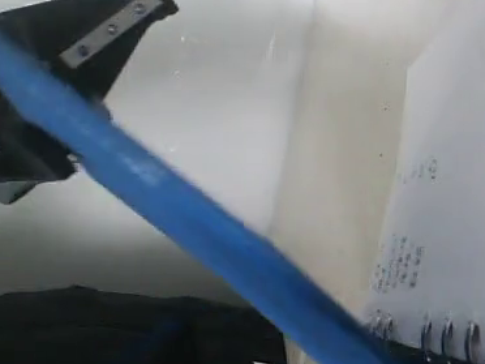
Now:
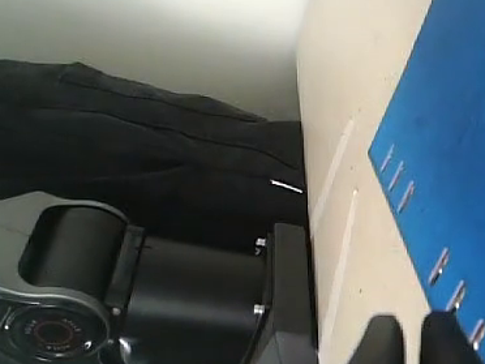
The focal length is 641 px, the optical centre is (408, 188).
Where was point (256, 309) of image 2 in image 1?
out of view
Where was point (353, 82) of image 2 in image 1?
[312, 262]
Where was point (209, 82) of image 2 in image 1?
[193, 283]
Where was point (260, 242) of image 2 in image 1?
out of view
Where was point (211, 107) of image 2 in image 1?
[195, 305]
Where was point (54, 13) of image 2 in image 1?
[49, 245]
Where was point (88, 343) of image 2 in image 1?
out of view
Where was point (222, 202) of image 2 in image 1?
out of view
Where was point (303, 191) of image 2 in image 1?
out of view
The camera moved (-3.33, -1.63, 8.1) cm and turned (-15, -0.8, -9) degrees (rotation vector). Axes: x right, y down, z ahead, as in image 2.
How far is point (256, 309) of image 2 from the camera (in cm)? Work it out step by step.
Match in image 1: out of view, so can't triangulate
Depth by eye ≈ 45.7 cm
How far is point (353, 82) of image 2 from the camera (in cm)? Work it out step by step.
Match in image 1: (312, 262)
Lens distortion: small
With the camera's turn undone = (312, 262) rotated by (15, 0.8, 9) degrees = (323, 78)
Shift in x = 323 − 353 = -30 px
Pixels from centre = 323 − 408 = -85 px
Depth = (focal length × move right − pixels from centre × move ahead) ÷ shift = (641 × (-3.33) − (-85) × 8.1) ÷ (-30) = (-2134.53 − (-688.5)) ÷ (-30) = -1446.03 ÷ (-30) = 48.2 cm
